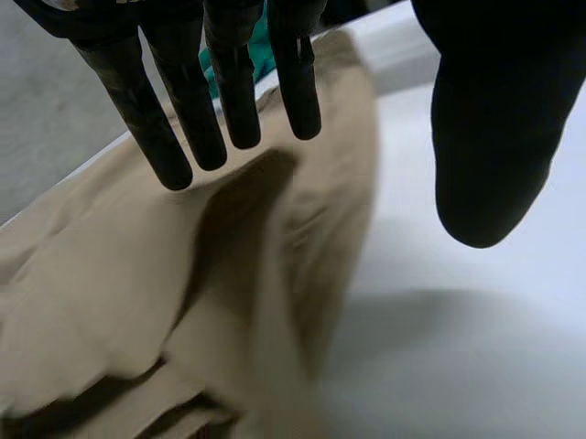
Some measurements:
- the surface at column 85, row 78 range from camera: 74.8 cm
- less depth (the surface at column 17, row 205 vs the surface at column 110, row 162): the surface at column 110, row 162
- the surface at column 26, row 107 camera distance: 65.6 cm
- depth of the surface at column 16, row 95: 64.3 cm
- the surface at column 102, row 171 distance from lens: 33.0 cm
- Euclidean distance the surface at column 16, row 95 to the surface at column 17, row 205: 19.9 cm
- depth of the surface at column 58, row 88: 70.4 cm
